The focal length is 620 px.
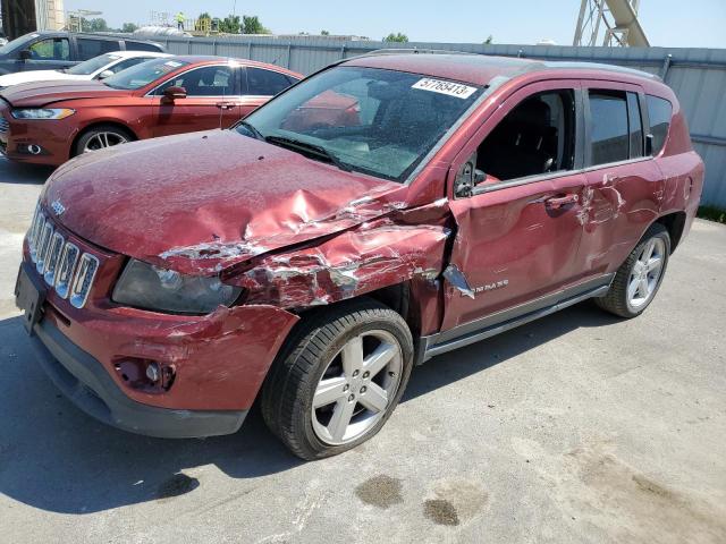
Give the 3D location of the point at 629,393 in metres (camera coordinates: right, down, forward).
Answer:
(1.67, 0.76, 3.85)

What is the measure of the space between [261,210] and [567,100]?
2172mm

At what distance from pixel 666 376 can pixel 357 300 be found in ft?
8.29

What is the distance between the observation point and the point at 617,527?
2.70m

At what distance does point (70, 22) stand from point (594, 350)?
52.8 meters

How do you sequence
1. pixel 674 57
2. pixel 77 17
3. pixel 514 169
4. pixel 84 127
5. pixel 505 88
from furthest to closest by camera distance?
pixel 77 17 > pixel 674 57 > pixel 84 127 > pixel 514 169 > pixel 505 88

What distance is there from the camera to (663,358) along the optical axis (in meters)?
4.39

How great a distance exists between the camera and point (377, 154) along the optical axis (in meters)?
3.15

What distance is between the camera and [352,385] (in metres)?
2.88

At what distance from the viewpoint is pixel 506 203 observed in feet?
10.6

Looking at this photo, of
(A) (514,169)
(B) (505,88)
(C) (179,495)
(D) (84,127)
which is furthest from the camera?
(D) (84,127)

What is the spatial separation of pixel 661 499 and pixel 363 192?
6.65 feet

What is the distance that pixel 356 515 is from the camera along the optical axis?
2.61m

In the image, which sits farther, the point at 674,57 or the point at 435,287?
the point at 674,57

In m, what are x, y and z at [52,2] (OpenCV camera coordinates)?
(-16.58, -14.40, 32.88)

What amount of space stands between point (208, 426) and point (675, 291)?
488cm

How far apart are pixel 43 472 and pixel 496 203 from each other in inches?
97.3

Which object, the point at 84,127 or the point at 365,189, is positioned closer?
the point at 365,189

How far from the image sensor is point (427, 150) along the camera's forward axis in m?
3.05

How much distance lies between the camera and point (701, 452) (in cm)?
334

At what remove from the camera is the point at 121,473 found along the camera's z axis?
2.73 metres

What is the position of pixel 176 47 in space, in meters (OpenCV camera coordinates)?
(-6.82, -8.23, 22.50)

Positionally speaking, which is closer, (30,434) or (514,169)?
(30,434)
